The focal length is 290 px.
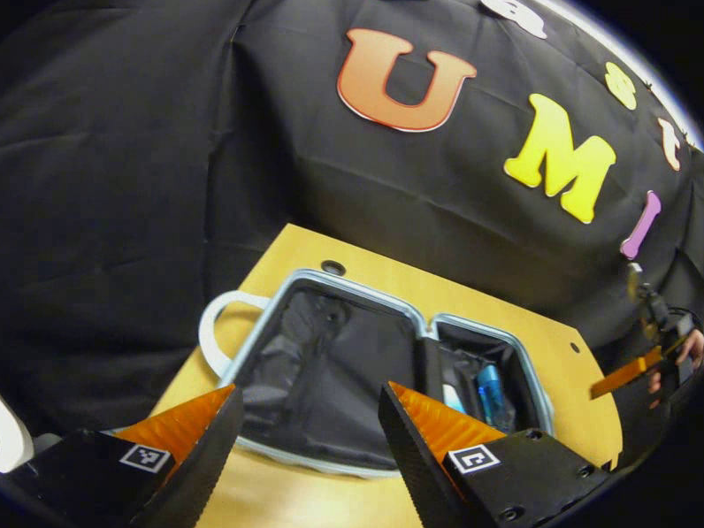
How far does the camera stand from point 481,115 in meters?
0.521

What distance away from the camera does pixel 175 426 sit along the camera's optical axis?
0.261ft

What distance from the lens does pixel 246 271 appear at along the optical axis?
0.764 m

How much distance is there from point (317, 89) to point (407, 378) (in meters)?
0.642

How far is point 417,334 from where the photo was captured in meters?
0.380

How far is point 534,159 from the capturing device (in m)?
0.545

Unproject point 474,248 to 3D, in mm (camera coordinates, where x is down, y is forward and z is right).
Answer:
(-49, 691, 321)

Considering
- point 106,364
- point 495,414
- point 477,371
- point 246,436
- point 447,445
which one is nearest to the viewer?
point 447,445

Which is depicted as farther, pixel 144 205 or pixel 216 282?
pixel 216 282

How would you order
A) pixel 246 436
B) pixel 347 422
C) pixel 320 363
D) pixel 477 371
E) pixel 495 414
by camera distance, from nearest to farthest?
pixel 246 436, pixel 347 422, pixel 320 363, pixel 495 414, pixel 477 371

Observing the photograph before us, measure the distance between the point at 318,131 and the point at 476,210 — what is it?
424 mm

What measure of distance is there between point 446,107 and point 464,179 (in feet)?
0.645

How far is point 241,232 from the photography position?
0.696 m

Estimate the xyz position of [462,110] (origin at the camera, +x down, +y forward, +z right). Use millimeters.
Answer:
(-394, 523, 264)

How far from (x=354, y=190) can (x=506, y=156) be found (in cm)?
38.8

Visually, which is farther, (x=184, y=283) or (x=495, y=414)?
(x=184, y=283)

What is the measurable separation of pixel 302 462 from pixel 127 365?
76.6cm

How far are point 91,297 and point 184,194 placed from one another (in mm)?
363

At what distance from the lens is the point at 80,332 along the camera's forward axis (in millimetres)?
438

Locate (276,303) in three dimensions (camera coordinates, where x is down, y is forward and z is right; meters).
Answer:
(0.052, 0.317, -0.087)

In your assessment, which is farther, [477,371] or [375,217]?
[375,217]

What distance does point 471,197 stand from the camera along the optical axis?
0.624 metres

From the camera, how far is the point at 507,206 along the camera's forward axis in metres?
0.621
